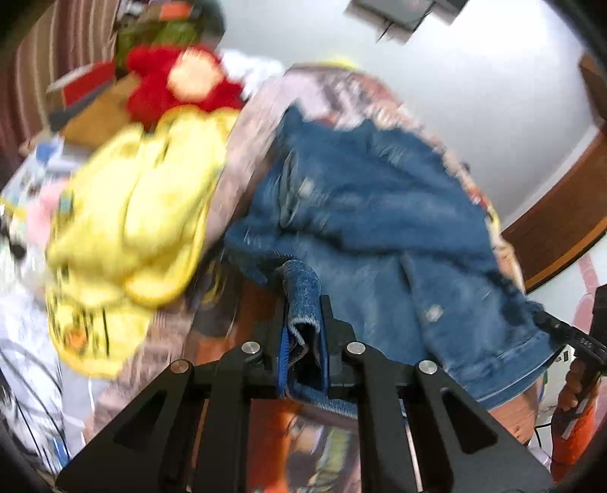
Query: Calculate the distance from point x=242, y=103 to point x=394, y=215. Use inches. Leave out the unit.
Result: 17.0
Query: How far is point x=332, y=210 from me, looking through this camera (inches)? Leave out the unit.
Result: 11.6
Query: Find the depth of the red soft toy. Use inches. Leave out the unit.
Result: 12.9
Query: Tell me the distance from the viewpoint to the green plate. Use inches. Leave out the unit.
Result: no green plate visible
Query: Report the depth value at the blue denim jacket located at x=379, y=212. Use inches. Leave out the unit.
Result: 12.9
